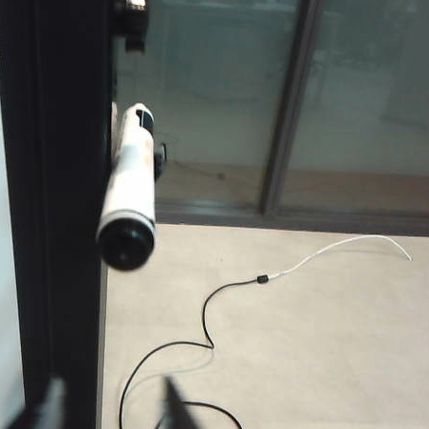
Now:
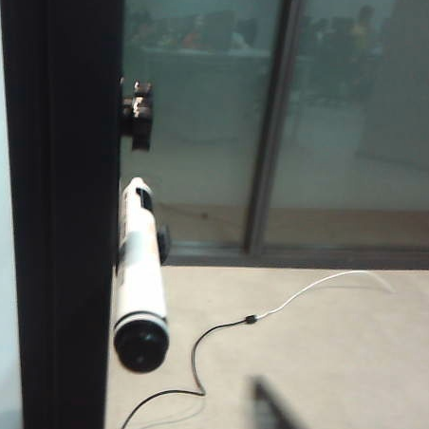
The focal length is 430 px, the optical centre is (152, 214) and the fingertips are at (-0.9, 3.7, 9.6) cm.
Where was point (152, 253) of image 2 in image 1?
[146, 165]
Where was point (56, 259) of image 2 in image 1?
[46, 170]
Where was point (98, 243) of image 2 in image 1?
[89, 152]
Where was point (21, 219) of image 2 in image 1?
[12, 136]
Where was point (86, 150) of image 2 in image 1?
[75, 48]
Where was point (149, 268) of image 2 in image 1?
[141, 177]
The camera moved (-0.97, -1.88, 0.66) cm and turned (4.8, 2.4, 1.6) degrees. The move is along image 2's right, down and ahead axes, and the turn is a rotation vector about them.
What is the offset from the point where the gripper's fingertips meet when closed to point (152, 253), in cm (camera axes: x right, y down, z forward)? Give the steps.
Same point in image 1: (146, 165)
Lens distortion: small
Corrected for the turn = (146, 165) rotated by (-4.8, -2.4, -1.6) degrees = (127, 202)
Parallax in y = 202 - 253 = -51 px
Pixels from centre = 202 - 214 = -12 px
Depth = (focal length × move down - pixels from centre × move ahead) / parallax = (430 × (-1.88) - (-12) × 0.66) / (-51) = (-808.4 - (-7.92)) / (-51) = -800.48 / (-51) = 15.7 cm
Right of the camera = (x - centre x) × depth / focal length = (152 - 152) × 15.7 / 430 = 0.0 cm
Down from the camera = (y - centre y) × depth / focal length = (253 - 214) × 15.7 / 430 = 1.4 cm
From the fingertips = (right, down, depth) - fingertips = (0.0, 1.4, 15.7) - (-0.9, 3.7, 9.6) = (0.9, -2.3, 6.1) cm
Is that point where the fingertips would close? no
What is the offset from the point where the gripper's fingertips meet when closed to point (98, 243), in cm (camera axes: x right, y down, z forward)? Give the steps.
Same point in image 1: (89, 152)
Lens distortion: small
Corrected for the turn = (89, 152) rotated by (-4.8, -2.4, -1.6) degrees = (70, 190)
Parallax in y = 190 - 243 = -53 px
Pixels from centre = 190 - 214 = -24 px
Depth = (focal length × move down - pixels from centre × move ahead) / parallax = (430 × (-1.88) - (-24) × 0.66) / (-53) = (-808.4 - (-15.84)) / (-53) = -792.56 / (-53) = 15.0 cm
Right of the camera = (x - centre x) × depth / focal length = (98 - 152) × 15.0 / 430 = -1.9 cm
Down from the camera = (y - centre y) × depth / focal length = (243 - 214) × 15.0 / 430 = 1.0 cm
From the fingertips = (right, down, depth) - fingertips = (-1.9, 1.0, 15.0) - (-0.9, 3.7, 9.6) = (-1.0, -2.7, 5.4) cm
Is that point where the fingertips would close? no
